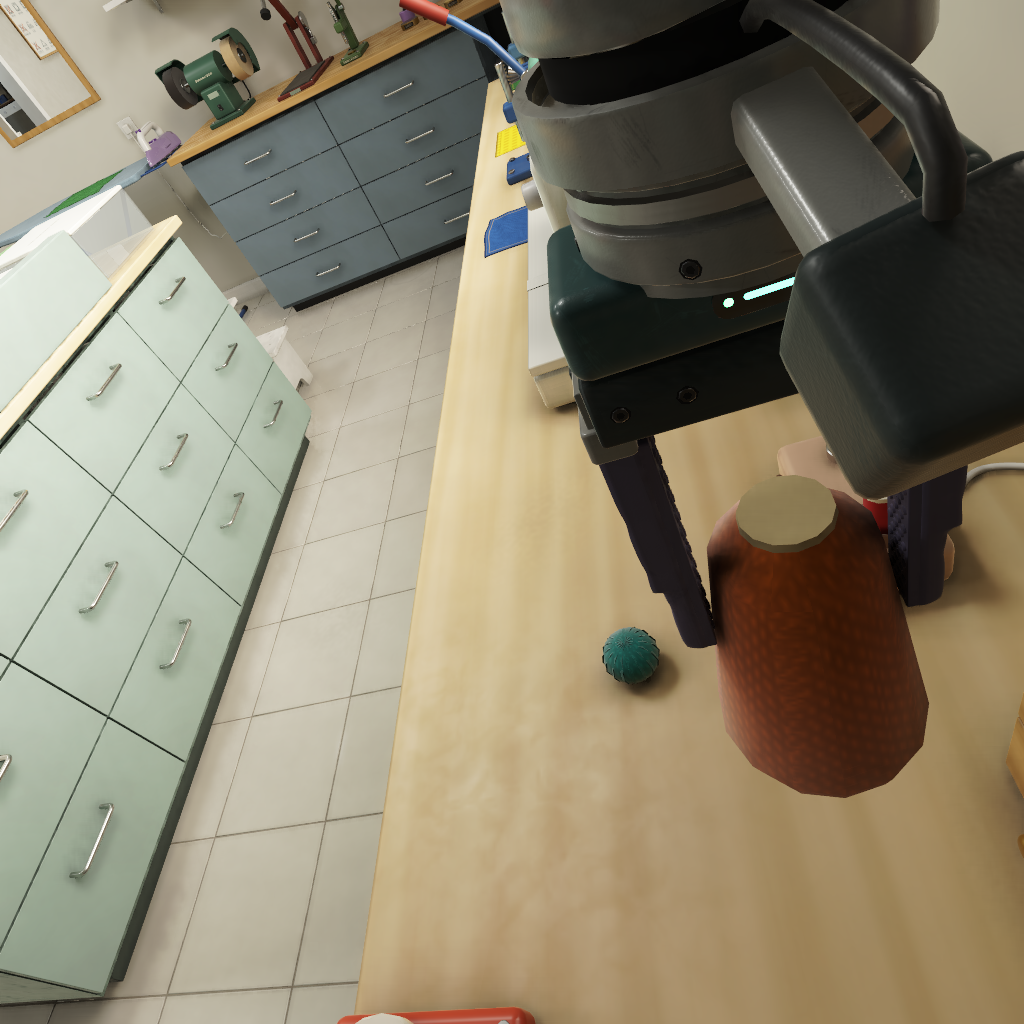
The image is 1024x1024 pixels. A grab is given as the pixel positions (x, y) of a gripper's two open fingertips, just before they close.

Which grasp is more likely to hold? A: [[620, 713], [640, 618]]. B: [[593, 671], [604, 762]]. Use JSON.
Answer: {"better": "A", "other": "misses"}

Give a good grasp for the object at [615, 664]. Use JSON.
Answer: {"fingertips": [[598, 682], [672, 646]]}

